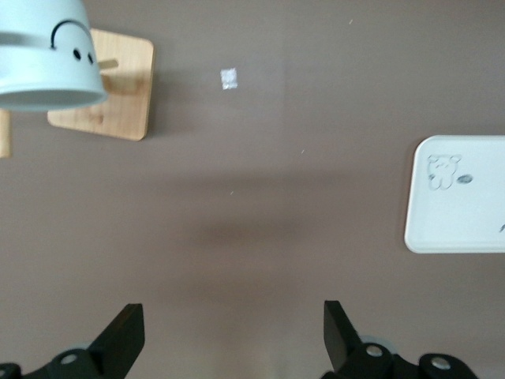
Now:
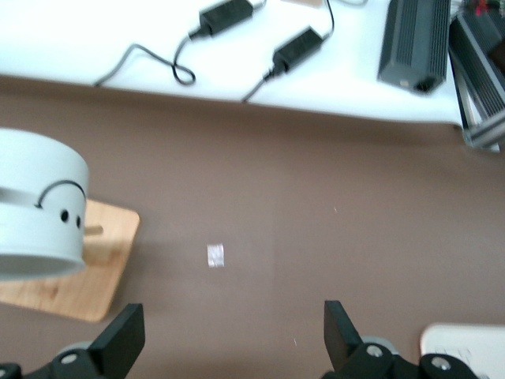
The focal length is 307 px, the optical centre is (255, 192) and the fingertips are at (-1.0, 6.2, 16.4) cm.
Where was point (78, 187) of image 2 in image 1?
[79, 25]
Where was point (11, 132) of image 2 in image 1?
out of view
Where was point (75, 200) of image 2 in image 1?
[81, 38]
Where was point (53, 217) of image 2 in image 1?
[68, 56]
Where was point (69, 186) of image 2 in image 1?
[72, 25]
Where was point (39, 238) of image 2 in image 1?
[63, 75]
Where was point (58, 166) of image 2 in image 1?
[54, 5]
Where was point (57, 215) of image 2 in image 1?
[71, 54]
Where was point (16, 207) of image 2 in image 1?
[36, 49]
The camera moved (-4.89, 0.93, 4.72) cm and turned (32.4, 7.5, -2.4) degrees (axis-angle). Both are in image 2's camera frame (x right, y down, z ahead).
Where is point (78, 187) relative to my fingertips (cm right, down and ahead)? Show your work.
In image 1: (79, 25)
Lens distortion: small
Without the rotation = (79, 25) rotated by (-32.4, -7.5, 2.4) degrees = (53, 200)
Disparity in x = 53 - 78 = -25 px
Pixels from centre = 53 - 255 = -202 px
Depth = (focal length × move right - pixels from centre × move ahead) / disparity = (307 × (-4.89) - (-202) × 4.72) / (-25) = (-1501.23 - (-953.44)) / (-25) = -547.79 / (-25) = 21.9 cm
Right of the camera = (x - centre x) × depth / focal length = (78 - 255) × 21.9 / 307 = -12.6 cm
Down from the camera = (y - centre y) × depth / focal length = (187 - 192) × 21.9 / 307 = -0.4 cm
From the fingertips = (right, down, depth) - fingertips = (-12.6, -0.4, 21.9) - (-1.0, 6.2, 16.4) = (-11.6, -6.6, 5.5) cm
Between the fingers? no
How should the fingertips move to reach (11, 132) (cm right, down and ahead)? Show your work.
In image 1: out of view, so can't triangulate
Depth ≈ 20.0 cm
Right of the camera ≈ -16.1 cm
Down from the camera ≈ -4.0 cm
From the fingertips = (right, down, depth) - fingertips = (-16.1, -4.0, 20.0) - (-1.0, 6.2, 16.4) = (-15.1, -10.2, 3.6) cm
Between the fingers? no
